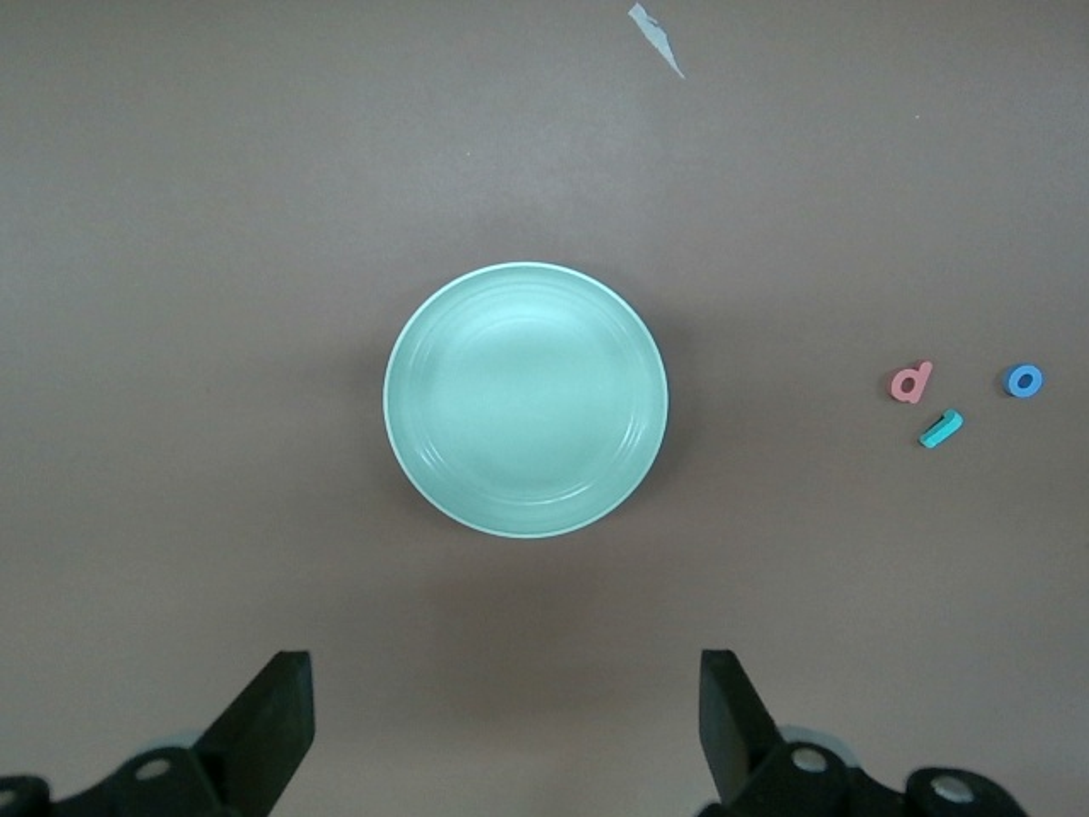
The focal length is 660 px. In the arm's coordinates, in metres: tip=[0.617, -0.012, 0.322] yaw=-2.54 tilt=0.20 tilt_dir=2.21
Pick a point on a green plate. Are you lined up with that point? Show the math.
Green plate: at (528, 407)
Going straight down, the gripper lands at: (530, 377)
Error right in the image ≈ -0.002 m
Error up in the image ≈ -0.022 m
Image right, in the arm's axes = (cos(yaw), sin(yaw)) = (cos(-2.54), sin(-2.54)) = (-0.824, -0.566)
Image up, in the arm's axes = (-sin(yaw), cos(yaw)) = (0.566, -0.824)
Move = error right × image right + error up × image up = -0.002 × (-0.824, -0.566) + (-0.022) × (0.566, -0.824) = (-0.011, 0.019) m
Goal = tip + move = (0.617, -0.012) + (-0.011, 0.019) = (0.606, 0.007) m
Length of the move = √((-0.011)² + 0.019²) = 0.022 m
Lined up (within 0.02 m)? 0.022 ≥ 0.02, so no
